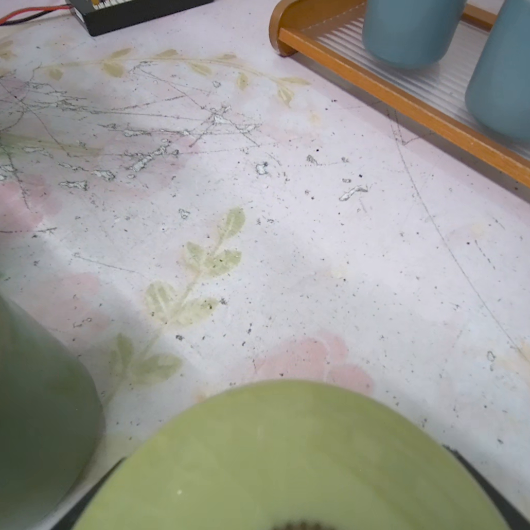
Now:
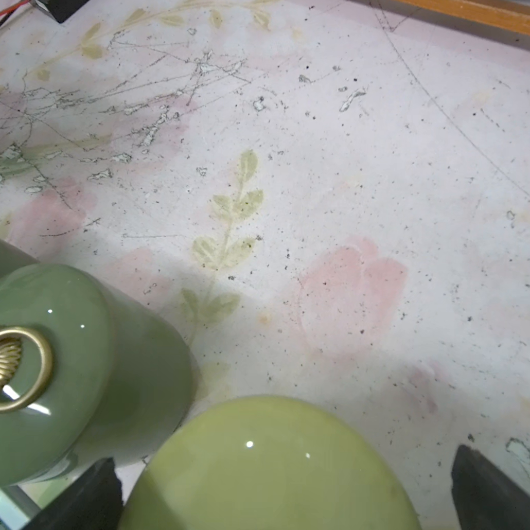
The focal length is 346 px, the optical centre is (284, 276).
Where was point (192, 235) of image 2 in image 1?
[151, 277]
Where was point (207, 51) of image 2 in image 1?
[225, 105]
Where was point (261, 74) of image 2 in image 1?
[271, 142]
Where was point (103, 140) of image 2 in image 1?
[91, 151]
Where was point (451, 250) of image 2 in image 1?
[424, 377]
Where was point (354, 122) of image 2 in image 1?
[351, 214]
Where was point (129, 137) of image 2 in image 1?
[120, 157]
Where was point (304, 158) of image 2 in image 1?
[293, 234]
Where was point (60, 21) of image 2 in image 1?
[92, 35]
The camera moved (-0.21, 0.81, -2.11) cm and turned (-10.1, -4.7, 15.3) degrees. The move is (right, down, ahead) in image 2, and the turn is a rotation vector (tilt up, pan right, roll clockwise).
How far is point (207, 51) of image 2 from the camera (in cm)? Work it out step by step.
Match in image 1: (225, 105)
Lens distortion: small, but non-square pixels can throw off triangulation
Depth by eye: about 28.7 cm
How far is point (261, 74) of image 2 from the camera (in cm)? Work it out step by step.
Match in image 1: (271, 142)
Lens distortion: small, but non-square pixels can throw off triangulation
Depth by eye: about 26.6 cm
